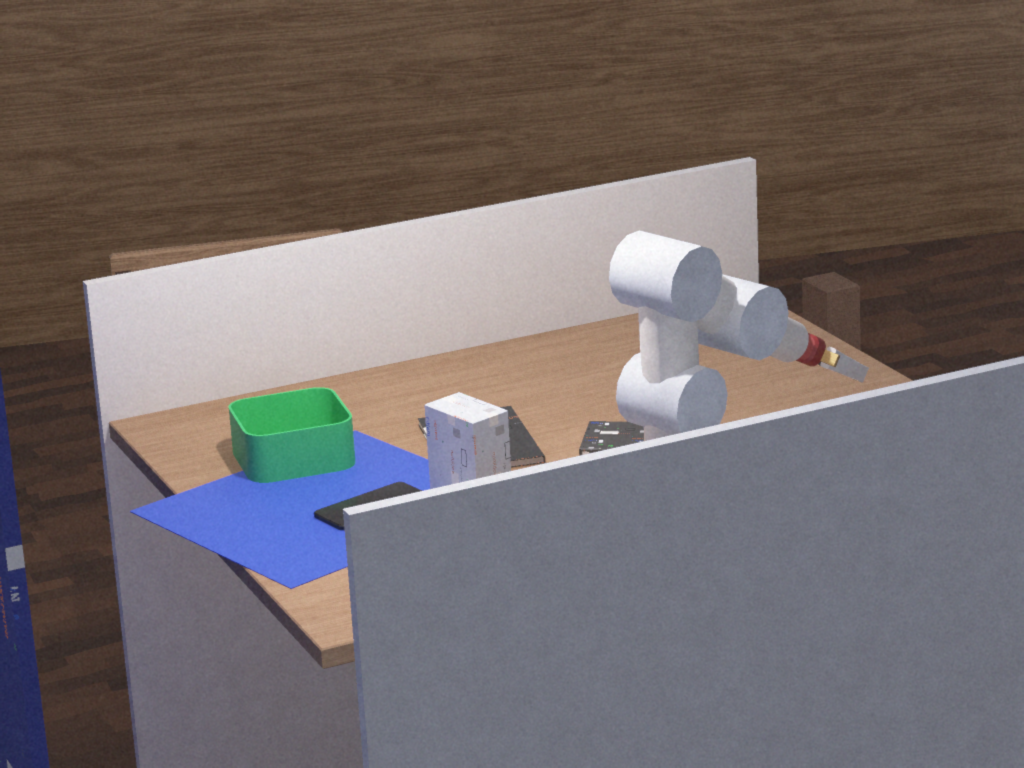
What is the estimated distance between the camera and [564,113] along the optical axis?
24.079 feet

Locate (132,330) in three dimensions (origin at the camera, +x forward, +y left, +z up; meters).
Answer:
(4.278, 0.562, 0.079)

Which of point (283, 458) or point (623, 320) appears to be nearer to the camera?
point (283, 458)

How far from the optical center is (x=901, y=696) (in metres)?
3.737

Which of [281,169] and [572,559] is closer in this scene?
[572,559]

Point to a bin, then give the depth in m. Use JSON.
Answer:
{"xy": [292, 435], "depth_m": 4.036}

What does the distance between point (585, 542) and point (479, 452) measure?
1.211 ft

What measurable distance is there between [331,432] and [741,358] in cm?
71.4

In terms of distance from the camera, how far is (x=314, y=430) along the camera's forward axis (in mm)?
4044

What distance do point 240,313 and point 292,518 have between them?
1.700 feet

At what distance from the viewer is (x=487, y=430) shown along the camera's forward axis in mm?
3790

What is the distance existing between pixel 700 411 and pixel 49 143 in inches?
146.51

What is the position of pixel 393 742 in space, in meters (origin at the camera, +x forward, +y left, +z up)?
(3.433, 0.141, -0.426)

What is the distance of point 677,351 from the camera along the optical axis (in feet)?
12.067

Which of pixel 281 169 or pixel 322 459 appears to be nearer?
pixel 322 459

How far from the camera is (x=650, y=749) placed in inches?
141.53

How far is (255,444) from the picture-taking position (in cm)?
403.1

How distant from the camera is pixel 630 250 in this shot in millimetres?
3664
